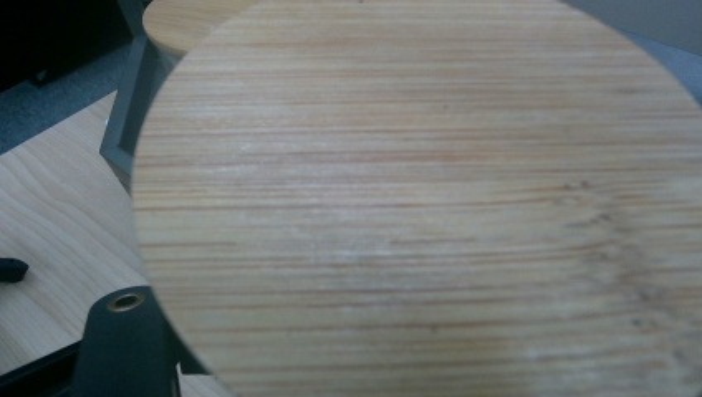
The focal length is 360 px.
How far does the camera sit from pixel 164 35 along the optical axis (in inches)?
5.43

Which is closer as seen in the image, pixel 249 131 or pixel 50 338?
pixel 249 131

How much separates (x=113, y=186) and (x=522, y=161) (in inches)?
14.68

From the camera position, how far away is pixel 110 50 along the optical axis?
1205 millimetres

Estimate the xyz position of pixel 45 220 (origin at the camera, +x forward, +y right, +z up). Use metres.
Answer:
(0.314, -0.268, -0.020)

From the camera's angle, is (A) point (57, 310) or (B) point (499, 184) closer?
(B) point (499, 184)

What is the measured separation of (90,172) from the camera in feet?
1.12

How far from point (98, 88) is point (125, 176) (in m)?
1.20

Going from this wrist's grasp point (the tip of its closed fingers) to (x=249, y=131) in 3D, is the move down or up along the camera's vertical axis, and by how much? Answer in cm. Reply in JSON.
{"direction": "up", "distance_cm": 1.7}

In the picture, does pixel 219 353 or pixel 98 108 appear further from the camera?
pixel 98 108

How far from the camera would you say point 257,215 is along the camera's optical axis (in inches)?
1.96

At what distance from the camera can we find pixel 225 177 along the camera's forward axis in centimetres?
5.2

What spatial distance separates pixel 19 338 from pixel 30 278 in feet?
0.15

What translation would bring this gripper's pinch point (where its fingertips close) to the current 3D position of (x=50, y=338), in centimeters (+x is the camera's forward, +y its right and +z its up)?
(14.5, -22.5, -9.4)

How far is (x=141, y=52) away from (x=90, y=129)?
0.20 m

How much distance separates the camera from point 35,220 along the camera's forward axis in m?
0.31

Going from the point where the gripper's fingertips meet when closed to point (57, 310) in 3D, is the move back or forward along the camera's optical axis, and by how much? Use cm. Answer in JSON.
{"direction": "forward", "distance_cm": 15.7}

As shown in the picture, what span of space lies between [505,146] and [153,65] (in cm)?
25.4

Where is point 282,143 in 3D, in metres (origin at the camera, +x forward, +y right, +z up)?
(0.054, -0.010, 0.008)

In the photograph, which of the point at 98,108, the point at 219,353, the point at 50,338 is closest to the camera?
the point at 219,353

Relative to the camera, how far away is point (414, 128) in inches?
2.23

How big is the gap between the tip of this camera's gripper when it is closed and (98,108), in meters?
0.41

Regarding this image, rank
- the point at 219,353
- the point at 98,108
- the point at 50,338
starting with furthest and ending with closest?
the point at 98,108, the point at 50,338, the point at 219,353

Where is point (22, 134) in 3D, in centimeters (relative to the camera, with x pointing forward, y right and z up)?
(99.2, -90.9, 17.6)

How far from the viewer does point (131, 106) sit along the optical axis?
20.1 cm

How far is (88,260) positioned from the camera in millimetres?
293
